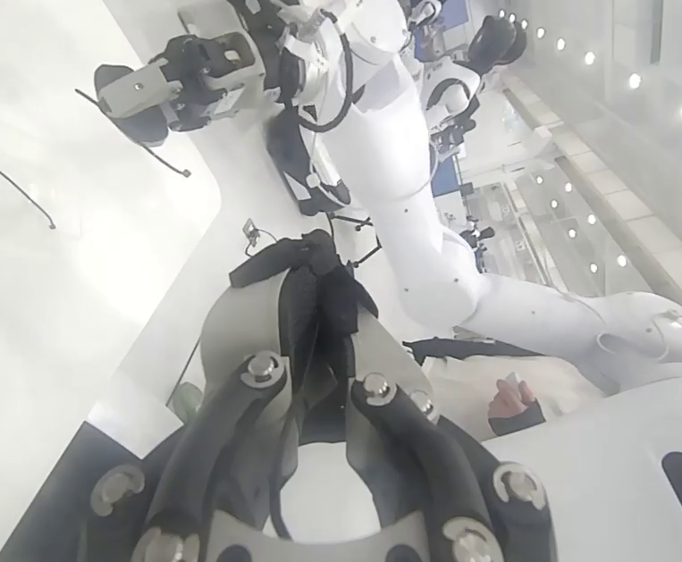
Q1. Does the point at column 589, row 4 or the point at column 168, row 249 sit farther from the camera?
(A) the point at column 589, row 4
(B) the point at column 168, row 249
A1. (A) the point at column 589, row 4

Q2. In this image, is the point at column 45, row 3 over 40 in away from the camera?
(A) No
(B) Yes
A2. (A) No

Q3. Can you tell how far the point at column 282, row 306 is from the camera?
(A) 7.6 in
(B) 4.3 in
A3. (B) 4.3 in

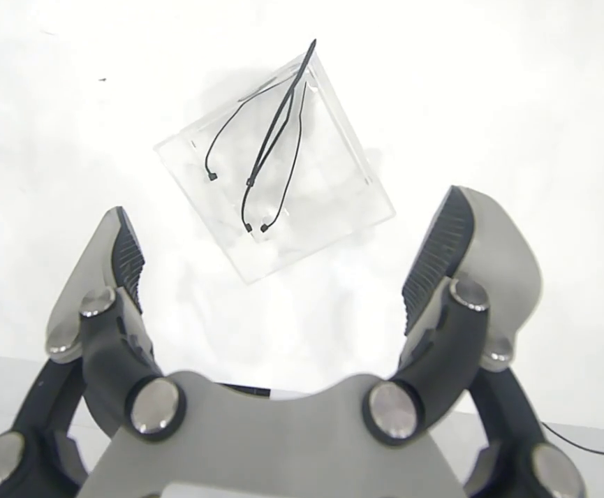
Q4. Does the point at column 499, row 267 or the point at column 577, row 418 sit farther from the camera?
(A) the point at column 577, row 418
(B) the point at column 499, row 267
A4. (A) the point at column 577, row 418

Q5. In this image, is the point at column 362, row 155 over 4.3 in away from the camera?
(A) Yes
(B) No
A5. (A) Yes

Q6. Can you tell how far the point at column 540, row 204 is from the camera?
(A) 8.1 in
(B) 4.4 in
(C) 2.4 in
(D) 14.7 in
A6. (A) 8.1 in

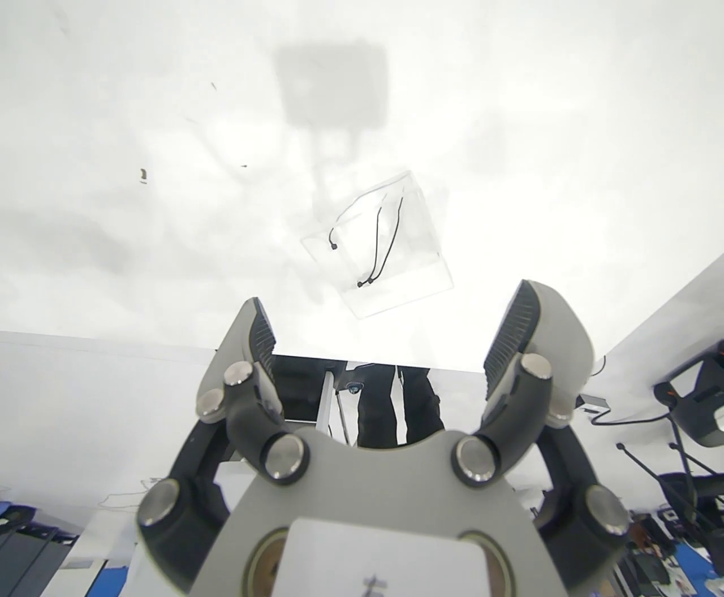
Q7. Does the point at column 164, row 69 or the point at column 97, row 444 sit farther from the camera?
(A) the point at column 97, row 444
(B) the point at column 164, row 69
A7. (A) the point at column 97, row 444

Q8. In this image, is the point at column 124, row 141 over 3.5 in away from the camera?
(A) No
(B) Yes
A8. (B) Yes

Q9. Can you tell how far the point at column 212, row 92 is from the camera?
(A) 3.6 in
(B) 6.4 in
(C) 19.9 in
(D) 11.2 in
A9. (B) 6.4 in

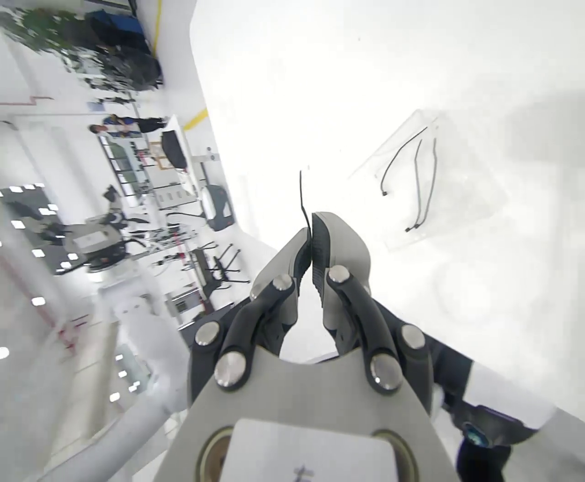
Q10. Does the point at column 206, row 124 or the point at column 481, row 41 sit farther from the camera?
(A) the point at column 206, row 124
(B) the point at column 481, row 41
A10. (A) the point at column 206, row 124

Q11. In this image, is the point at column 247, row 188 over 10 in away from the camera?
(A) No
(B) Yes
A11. (B) Yes

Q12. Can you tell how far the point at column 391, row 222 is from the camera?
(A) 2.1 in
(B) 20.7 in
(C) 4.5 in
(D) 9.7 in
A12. (D) 9.7 in

